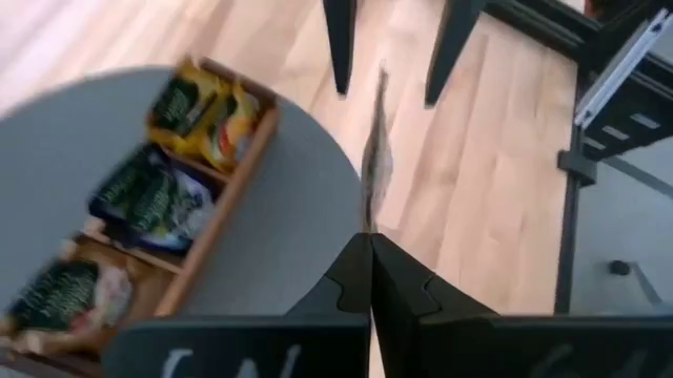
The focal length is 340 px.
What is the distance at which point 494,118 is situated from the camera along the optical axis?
0.430 metres

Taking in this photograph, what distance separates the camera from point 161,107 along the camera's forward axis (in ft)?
0.804

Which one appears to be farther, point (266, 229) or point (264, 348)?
point (266, 229)

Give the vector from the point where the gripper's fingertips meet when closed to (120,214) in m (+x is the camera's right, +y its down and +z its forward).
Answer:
(-0.155, -0.004, 0.115)

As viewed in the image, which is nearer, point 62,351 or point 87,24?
point 62,351

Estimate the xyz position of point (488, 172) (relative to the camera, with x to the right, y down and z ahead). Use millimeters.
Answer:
(177, -23, 403)

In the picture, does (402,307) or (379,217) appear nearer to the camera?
(402,307)

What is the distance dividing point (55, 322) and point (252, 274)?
0.137 m

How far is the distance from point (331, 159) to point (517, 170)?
0.773 ft

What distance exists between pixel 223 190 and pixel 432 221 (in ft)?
0.709

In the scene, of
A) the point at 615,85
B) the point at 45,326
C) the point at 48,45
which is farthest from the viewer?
the point at 615,85

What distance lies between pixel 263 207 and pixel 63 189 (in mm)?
165

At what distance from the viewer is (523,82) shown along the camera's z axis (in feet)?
1.520

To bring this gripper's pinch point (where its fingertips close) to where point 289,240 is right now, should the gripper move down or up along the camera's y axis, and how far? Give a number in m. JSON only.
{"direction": "down", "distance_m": 0.027}

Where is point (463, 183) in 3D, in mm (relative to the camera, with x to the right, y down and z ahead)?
(142, -10, 390)

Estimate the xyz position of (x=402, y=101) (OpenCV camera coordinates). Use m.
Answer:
(0.074, -0.107, 0.401)

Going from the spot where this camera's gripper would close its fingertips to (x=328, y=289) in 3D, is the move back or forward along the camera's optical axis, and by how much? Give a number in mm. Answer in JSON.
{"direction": "back", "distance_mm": 41}

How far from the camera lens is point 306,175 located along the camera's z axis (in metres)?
0.341

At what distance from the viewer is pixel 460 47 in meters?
0.145

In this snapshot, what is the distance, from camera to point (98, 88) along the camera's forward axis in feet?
1.023

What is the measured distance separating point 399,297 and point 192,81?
0.806ft

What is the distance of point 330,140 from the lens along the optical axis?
0.358m

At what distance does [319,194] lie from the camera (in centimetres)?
33.9

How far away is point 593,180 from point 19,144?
614 millimetres

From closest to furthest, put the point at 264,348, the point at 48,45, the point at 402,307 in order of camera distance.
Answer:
the point at 264,348, the point at 402,307, the point at 48,45

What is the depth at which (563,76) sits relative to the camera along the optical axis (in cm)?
49.0

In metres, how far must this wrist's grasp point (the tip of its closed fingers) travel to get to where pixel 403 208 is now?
0.258
